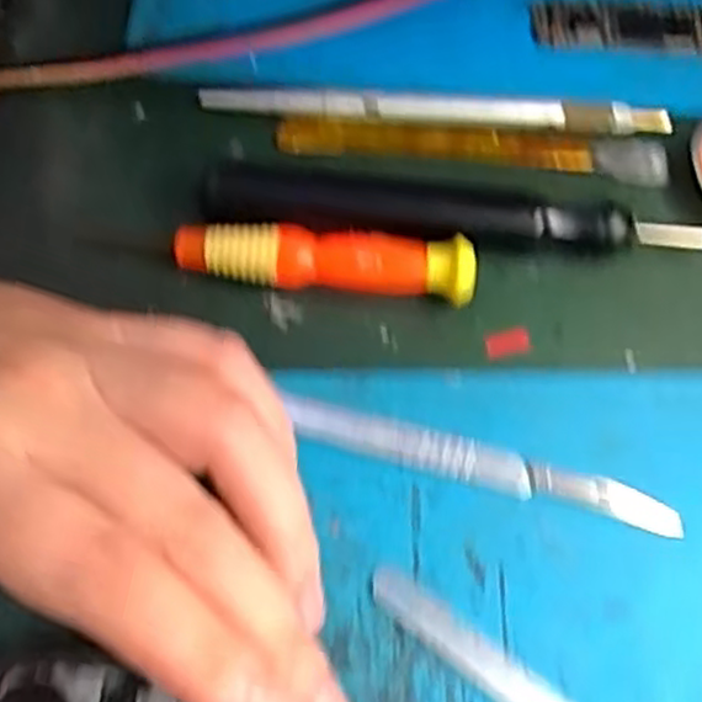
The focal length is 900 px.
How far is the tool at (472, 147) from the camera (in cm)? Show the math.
Edges: (276, 128), (669, 164)
Actual size across the view ~ 12.3 cm
Size in pixels = sqrt((669 - 276)**2 + (164 - 128)**2) = 395 px
Depth = focal length * actual size / size in pixels = 900 * 12.3 / 395 = 28.0 cm
